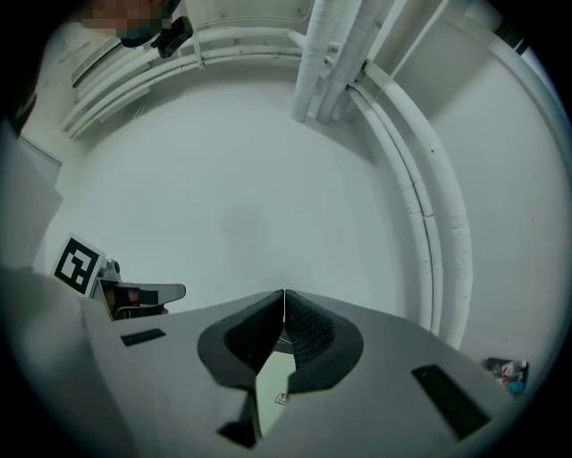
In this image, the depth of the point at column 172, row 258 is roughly 582 mm.
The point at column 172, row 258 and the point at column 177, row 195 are 351 mm apart.
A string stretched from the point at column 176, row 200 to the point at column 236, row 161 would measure 413 mm.
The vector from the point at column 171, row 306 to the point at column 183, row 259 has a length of 277 mm.
